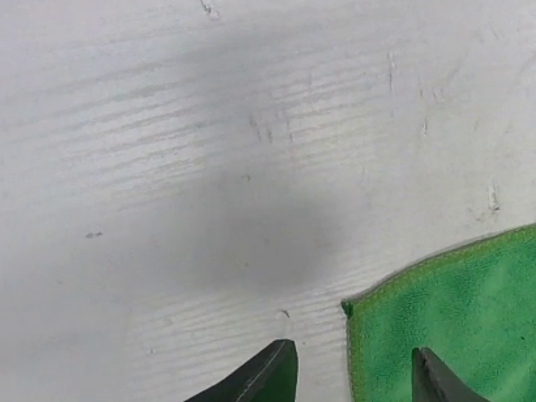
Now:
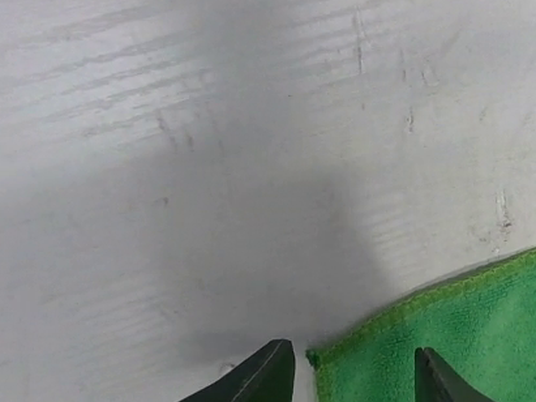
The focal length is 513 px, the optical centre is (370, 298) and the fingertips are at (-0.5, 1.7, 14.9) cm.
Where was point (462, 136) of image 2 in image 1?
[461, 140]
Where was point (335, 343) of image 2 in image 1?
[365, 296]
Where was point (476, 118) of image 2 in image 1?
[472, 127]
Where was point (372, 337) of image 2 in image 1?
[393, 292]
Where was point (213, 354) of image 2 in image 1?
[272, 301]
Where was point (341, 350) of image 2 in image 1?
[369, 302]
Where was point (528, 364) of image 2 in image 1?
[515, 324]
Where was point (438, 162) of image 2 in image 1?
[444, 158]
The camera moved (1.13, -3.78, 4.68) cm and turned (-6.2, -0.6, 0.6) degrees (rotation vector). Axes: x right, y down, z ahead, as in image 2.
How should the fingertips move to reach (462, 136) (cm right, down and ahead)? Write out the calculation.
Match in image 1: (461, 140)
Lens distortion: small
With the camera's turn undone = (461, 140) rotated by (6.2, 0.6, -0.6) degrees = (468, 75)
Shift in y = 75 − 136 = -61 px
Pixels from centre = 75 − 298 = -223 px
Depth = (focal length × move down − pixels from centre × move ahead) / shift = (513 × (-3.78) − (-223) × 4.68) / (-61) = (-1939.14 − (-1043.64)) / (-61) = -895.5 / (-61) = 14.7 cm
Right of the camera = (x − centre x) × depth / focal length = (462 − 370) × 14.7 / 513 = 2.6 cm
Down from the camera = (y − centre y) × depth / focal length = (136 − 298) × 14.7 / 513 = -4.6 cm
Offset = (right, down, depth) − fingertips = (2.6, -4.6, 14.7) − (-0.5, 1.7, 14.9) = (3.1, -6.3, -0.2) cm
Between the fingers? no
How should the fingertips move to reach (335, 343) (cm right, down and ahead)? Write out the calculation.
Match in image 1: (365, 296)
Lens distortion: small
With the camera's turn undone = (365, 296) rotated by (6.2, 0.6, -0.6) degrees = (370, 240)
Shift in y = 240 − 343 = -103 px
Pixels from centre = 240 − 298 = -58 px
Depth = (focal length × move down − pixels from centre × move ahead) / shift = (513 × (-3.78) − (-58) × 4.68) / (-103) = (-1939.14 − (-271.44)) / (-103) = -1667.7 / (-103) = 16.2 cm
Right of the camera = (x − centre x) × depth / focal length = (335 − 370) × 16.2 / 513 = -1.1 cm
Down from the camera = (y − centre y) × depth / focal length = (343 − 298) × 16.2 / 513 = 1.4 cm
Offset = (right, down, depth) − fingertips = (-1.1, 1.4, 16.2) − (-0.5, 1.7, 14.9) = (-0.6, -0.3, 1.3) cm
Between the fingers? maybe
